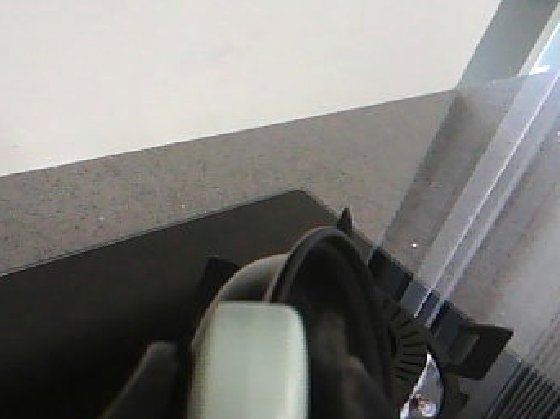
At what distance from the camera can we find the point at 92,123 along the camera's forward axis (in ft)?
2.16

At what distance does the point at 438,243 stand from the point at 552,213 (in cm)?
21.5

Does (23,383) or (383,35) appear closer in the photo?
(23,383)

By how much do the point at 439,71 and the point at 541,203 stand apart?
0.842ft

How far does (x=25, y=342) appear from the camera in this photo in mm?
485

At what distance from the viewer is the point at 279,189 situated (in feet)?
2.48

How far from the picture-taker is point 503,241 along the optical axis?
0.82 metres

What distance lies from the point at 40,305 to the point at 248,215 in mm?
227

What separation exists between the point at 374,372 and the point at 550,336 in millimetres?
515

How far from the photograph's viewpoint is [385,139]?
0.94 m

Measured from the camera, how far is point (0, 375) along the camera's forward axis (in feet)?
1.50

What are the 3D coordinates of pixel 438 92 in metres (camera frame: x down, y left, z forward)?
(-0.164, -0.221, 1.137)

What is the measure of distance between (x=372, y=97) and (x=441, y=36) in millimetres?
126

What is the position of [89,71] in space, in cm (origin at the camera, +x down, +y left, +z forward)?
(-10.7, 14.7, 61.8)

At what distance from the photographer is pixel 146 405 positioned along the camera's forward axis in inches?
3.92

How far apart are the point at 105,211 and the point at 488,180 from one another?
49.0 centimetres

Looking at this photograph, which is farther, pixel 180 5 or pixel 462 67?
pixel 462 67

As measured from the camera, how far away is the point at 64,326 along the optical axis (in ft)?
1.67

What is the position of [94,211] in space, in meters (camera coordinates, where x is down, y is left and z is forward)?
(0.002, 0.146, 0.626)

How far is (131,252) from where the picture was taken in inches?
23.52

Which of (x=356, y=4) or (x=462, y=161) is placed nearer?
(x=356, y=4)

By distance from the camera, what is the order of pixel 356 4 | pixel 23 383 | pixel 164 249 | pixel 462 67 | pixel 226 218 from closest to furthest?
pixel 23 383 < pixel 164 249 < pixel 226 218 < pixel 356 4 < pixel 462 67

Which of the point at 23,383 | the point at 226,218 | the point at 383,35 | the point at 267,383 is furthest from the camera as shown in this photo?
the point at 383,35
